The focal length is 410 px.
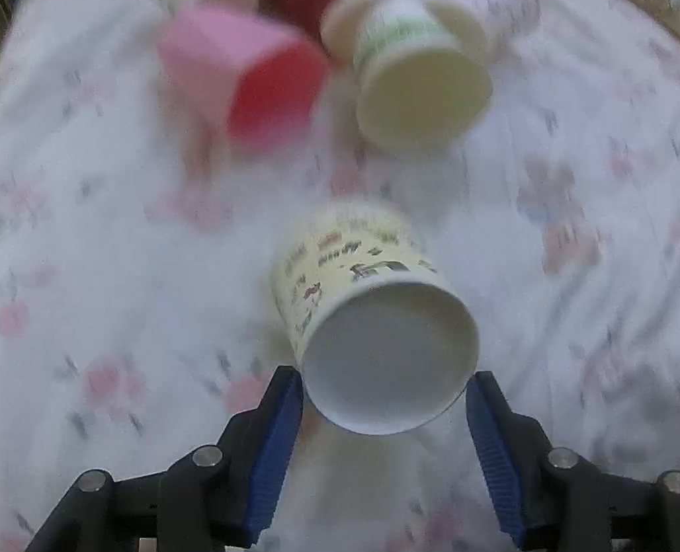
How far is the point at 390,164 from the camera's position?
0.218 meters

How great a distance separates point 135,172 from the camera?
20.5 cm

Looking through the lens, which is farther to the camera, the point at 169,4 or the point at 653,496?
the point at 169,4

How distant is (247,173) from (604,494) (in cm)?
20.7

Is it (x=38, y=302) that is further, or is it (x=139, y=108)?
(x=139, y=108)

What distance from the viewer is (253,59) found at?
16.0 cm

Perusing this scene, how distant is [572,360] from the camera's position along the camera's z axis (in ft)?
0.553

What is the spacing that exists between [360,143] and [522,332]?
5.27 inches

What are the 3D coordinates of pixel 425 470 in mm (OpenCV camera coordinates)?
(34, 81, 153)

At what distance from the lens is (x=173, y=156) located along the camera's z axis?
21.0 centimetres

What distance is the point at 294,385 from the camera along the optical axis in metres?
0.110

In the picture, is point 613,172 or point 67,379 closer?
point 67,379

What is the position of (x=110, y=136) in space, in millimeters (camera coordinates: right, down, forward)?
(-145, -85, 214)

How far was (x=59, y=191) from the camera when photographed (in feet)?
0.641

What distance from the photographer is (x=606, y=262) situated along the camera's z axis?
192 millimetres

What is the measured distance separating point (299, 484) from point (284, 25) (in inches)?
10.66

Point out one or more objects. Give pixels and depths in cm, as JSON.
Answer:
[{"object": "floral bedsheet", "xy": [610, 264], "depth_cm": 19.2}]

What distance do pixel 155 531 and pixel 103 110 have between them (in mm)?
254
